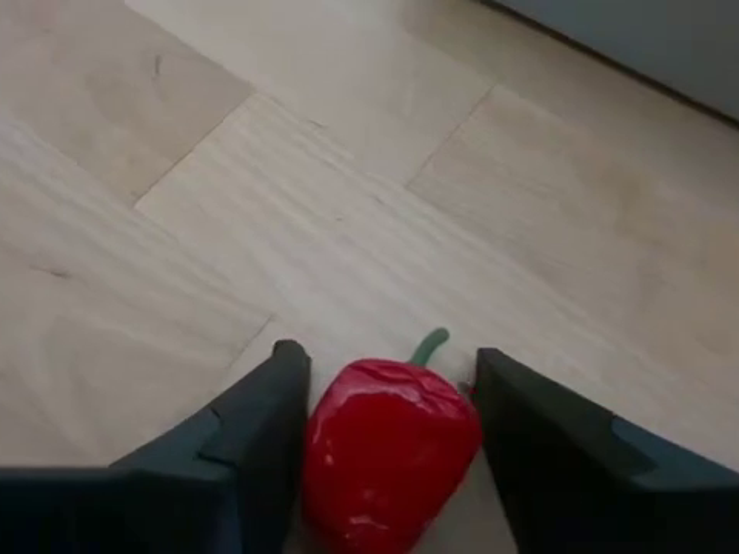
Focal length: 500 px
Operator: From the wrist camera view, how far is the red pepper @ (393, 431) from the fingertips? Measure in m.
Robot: about 0.030 metres
